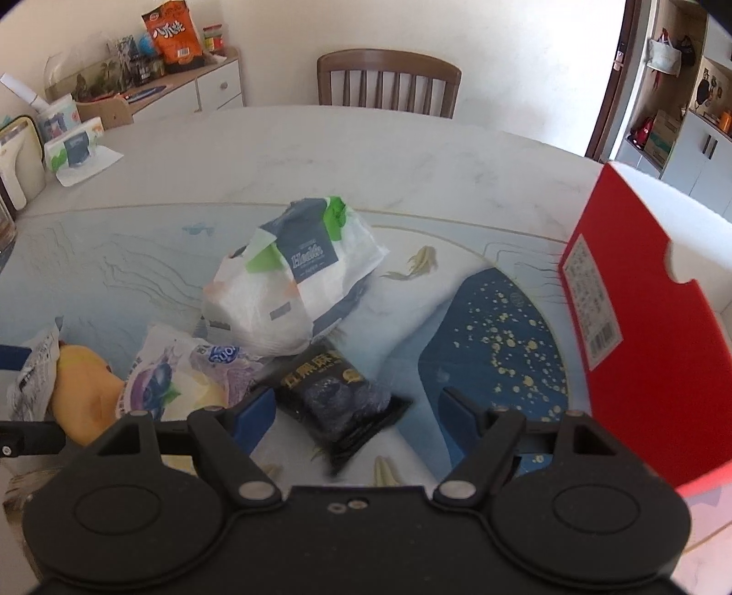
Query: Which is at less depth: pixel [500, 127] or pixel [212, 132]?
Result: Pixel [212, 132]
Query: distance camera pixel [501, 295]
Result: 236 mm
Query: how far between pixel [624, 439] and pixel [212, 132]
Result: 576 mm
Query: Pixel [624, 439] or pixel [455, 155], which one's closer?
Result: Pixel [624, 439]
Query: Which is closer to where the photo was taken from, pixel [210, 237] or pixel [502, 59]?
Result: Pixel [210, 237]
